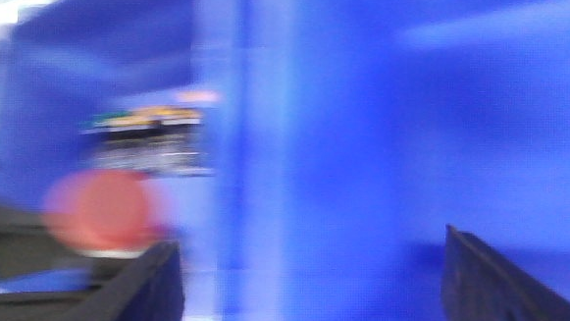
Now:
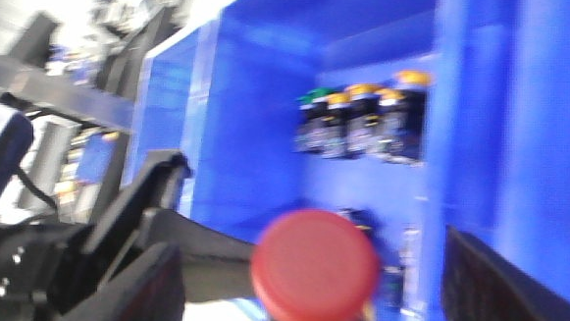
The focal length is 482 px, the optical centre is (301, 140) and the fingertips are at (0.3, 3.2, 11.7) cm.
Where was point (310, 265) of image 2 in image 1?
[110, 205]
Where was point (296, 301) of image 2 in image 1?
[104, 229]
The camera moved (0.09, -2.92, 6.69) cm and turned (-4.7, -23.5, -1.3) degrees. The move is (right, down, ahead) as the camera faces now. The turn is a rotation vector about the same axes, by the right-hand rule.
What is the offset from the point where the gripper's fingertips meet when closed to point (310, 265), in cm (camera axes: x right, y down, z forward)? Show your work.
Match in image 1: (110, 205)
Lens distortion: small
With the camera's turn undone = (110, 205) rotated by (4.7, 23.5, 1.3) degrees = (317, 160)
Disparity in y = 160 - 265 = -105 px
Pixels from centre = 160 - 140 = 20 px
Depth = (focal length · move down - pixels from centre · move ahead) / disparity = (482 · (-2.92) - 20 · 6.69) / (-105) = (-1407.44 - 133.8) / (-105) = -1541.24 / (-105) = 14.7 cm
Right of the camera = (x - centre x) · depth / focal length = (310 - 301) · 14.7 / 482 = 0.3 cm
Down from the camera = (y - centre y) · depth / focal length = (265 - 140) · 14.7 / 482 = 3.8 cm
Offset = (right, down, depth) - fingertips = (0.3, 3.8, 14.7) - (0.3, 3.2, 11.7) = (0.0, 0.6, 3.0) cm
Between the fingers? no
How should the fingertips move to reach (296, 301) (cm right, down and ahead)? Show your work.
Match in image 1: (104, 229)
Lens distortion: small
With the camera's turn undone = (104, 229) rotated by (4.7, 23.5, 1.3) degrees = (311, 181)
Disparity in y = 181 - 301 = -120 px
Pixels from centre = 181 - 140 = 41 px
Depth = (focal length · move down - pixels from centre · move ahead) / disparity = (482 · (-2.92) - 41 · 6.69) / (-120) = (-1407.44 - 274.29) / (-120) = -1681.73 / (-120) = 14.0 cm
Right of the camera = (x - centre x) · depth / focal length = (296 - 301) · 14.0 / 482 = -0.1 cm
Down from the camera = (y - centre y) · depth / focal length = (301 - 140) · 14.0 / 482 = 4.7 cm
Offset = (right, down, depth) - fingertips = (-0.1, 4.7, 14.0) - (0.3, 3.2, 11.7) = (-0.4, 1.5, 2.3) cm
Between the fingers? no
